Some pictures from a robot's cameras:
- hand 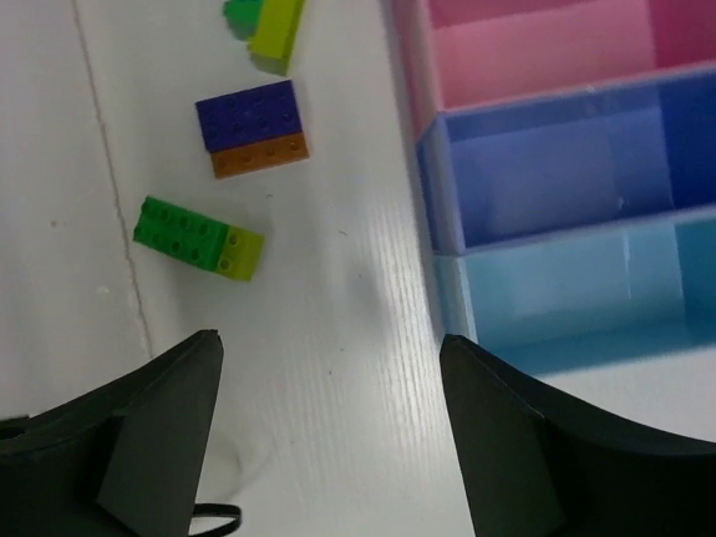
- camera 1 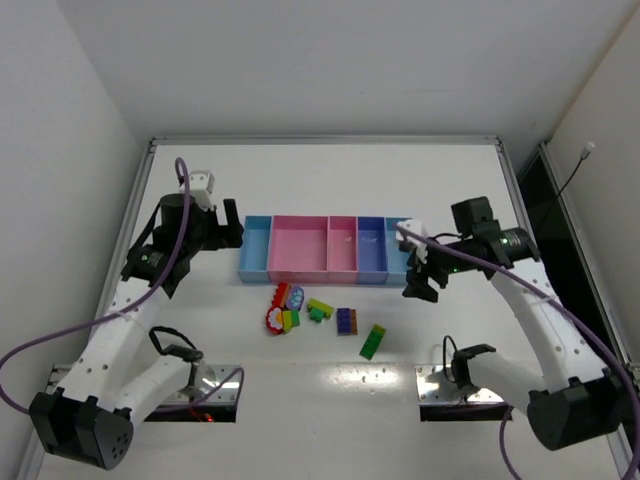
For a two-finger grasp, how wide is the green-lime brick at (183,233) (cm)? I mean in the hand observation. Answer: Approx. 3.0 cm.
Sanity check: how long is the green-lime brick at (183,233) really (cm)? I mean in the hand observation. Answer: Approx. 8.2 cm.
